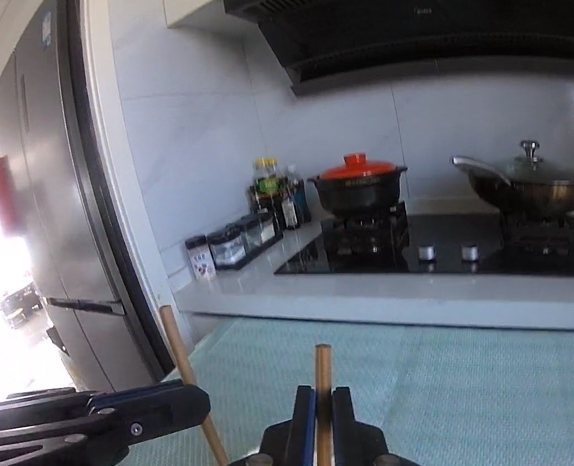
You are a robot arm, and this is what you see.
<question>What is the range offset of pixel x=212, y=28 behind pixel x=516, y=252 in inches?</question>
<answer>I'd say 13.5 inches.</answer>
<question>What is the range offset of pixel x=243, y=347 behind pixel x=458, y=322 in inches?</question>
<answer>I'd say 4.4 inches.</answer>
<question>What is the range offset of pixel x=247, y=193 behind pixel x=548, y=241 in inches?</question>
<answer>I'd say 21.4 inches.</answer>
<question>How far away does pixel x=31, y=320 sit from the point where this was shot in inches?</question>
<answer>Estimated at 152.2 inches.</answer>
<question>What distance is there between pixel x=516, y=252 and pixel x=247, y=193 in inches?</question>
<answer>approx 31.4 inches</answer>
